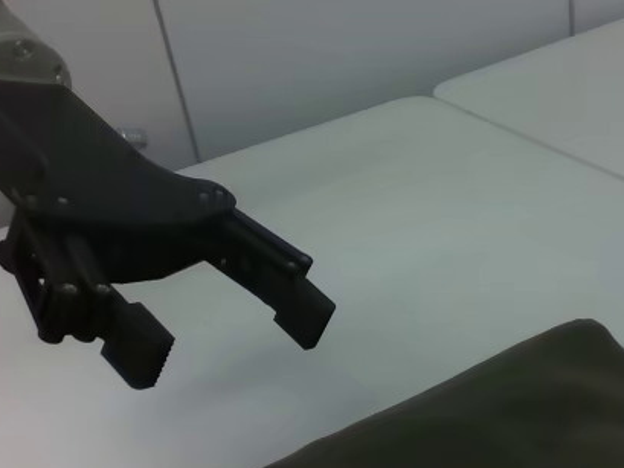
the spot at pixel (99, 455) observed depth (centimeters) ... 46.4
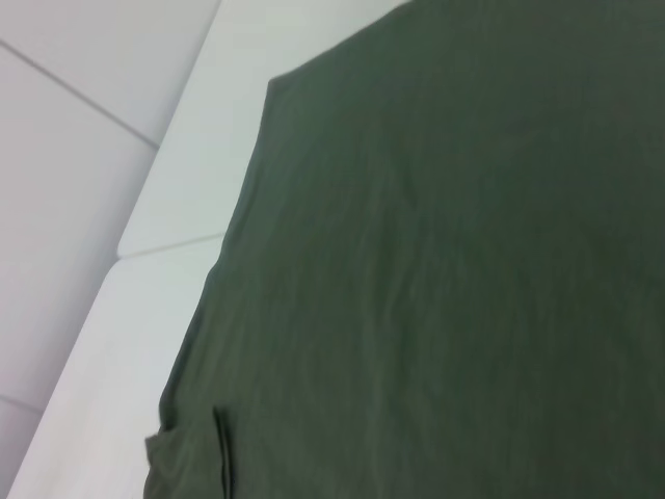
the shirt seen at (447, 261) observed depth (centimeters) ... 42.2
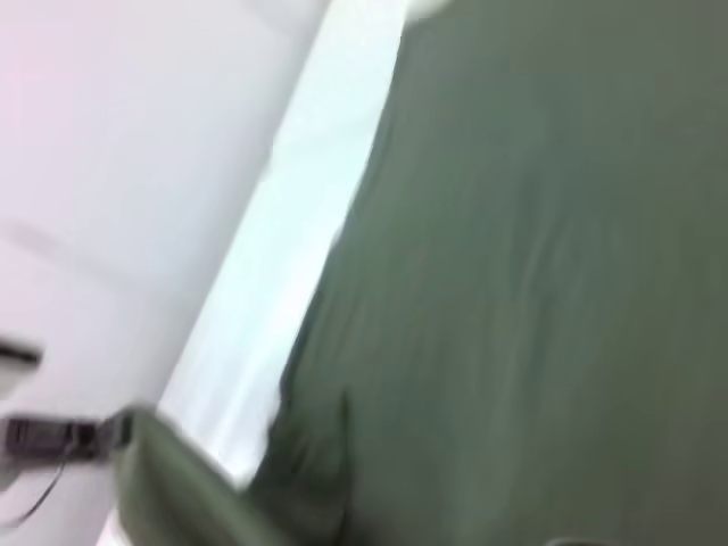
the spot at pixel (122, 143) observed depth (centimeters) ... 85.6
